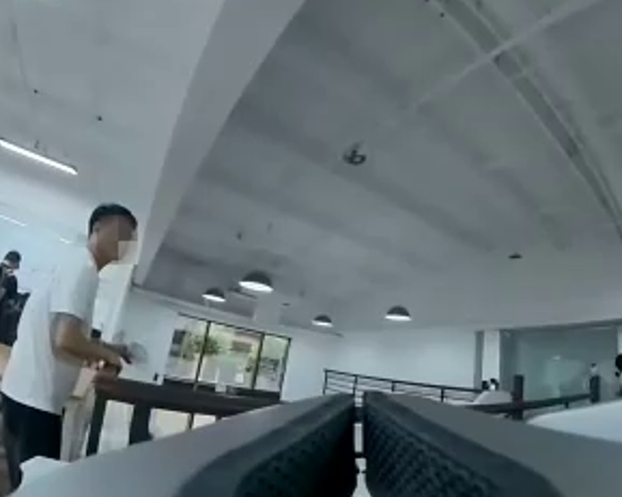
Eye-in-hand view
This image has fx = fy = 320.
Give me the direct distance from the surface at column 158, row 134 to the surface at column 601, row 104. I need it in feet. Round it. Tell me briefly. Straight line: 16 feet.
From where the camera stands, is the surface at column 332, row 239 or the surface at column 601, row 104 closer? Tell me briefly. It looks like the surface at column 601, row 104 is nearer.
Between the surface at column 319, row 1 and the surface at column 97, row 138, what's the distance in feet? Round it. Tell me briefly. About 13 feet.
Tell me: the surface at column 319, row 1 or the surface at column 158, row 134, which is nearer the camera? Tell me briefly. Should be the surface at column 319, row 1.
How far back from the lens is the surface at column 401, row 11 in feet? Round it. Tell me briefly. Approximately 6 feet.
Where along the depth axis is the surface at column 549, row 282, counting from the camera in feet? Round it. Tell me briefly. 15 feet or so.
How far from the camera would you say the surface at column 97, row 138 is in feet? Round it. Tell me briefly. Depth: 14 feet.
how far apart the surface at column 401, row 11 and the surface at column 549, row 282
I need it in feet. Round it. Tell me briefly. Roughly 16 feet in a straight line.
